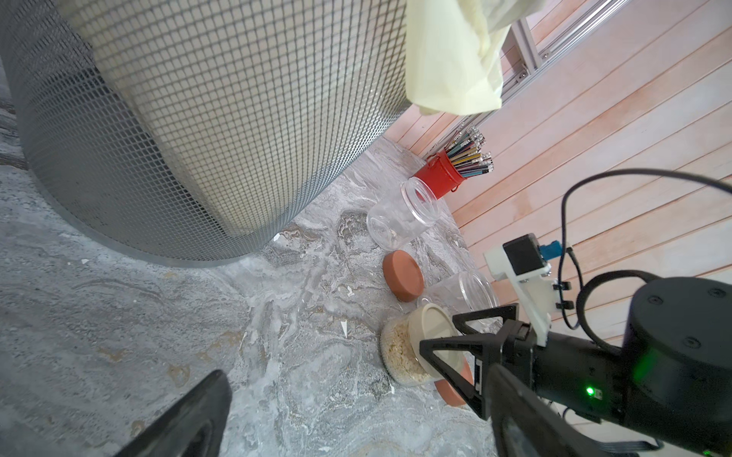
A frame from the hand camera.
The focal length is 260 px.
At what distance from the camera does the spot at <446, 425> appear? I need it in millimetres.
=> About 343 mm.
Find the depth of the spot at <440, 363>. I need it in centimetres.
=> 25.5 cm.
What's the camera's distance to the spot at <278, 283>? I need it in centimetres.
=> Its depth is about 27.8 cm.
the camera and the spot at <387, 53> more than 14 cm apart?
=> No
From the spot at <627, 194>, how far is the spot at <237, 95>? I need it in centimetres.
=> About 81.1 cm.
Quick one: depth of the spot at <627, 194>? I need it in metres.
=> Somewhere near 0.579 m.
